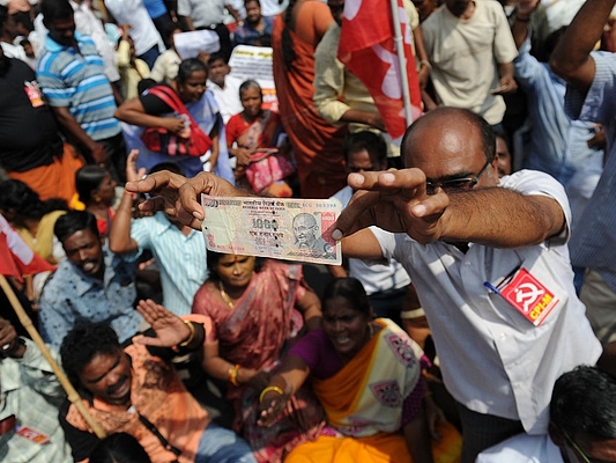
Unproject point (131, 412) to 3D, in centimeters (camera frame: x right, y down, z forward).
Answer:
(-80, 82, 255)

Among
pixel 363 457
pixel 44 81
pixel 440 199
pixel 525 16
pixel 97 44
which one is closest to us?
pixel 440 199

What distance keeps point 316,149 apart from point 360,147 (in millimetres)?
1016

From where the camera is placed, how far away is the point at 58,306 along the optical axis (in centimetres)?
300

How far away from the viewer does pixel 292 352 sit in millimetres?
2525

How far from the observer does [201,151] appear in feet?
13.5

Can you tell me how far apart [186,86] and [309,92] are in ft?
2.85

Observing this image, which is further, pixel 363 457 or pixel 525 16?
pixel 525 16

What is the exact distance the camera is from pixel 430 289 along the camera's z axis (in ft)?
5.80

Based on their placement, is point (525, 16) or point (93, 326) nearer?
point (93, 326)

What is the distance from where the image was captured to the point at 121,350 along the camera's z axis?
257 centimetres

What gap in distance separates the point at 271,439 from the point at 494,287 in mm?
1563

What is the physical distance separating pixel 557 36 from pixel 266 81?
253cm

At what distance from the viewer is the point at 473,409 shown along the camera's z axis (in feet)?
6.09

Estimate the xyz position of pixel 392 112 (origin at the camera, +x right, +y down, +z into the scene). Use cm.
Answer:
(45, -63, 304)

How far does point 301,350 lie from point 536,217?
1400mm

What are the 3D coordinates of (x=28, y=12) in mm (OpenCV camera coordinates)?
(-3435, -2689, 6922)

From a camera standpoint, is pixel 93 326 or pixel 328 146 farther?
pixel 328 146

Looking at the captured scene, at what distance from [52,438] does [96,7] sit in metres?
6.25

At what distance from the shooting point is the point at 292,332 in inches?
116

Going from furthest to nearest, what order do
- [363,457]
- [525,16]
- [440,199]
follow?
[525,16], [363,457], [440,199]

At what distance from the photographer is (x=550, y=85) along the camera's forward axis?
3816 millimetres

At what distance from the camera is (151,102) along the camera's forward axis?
12.9 feet
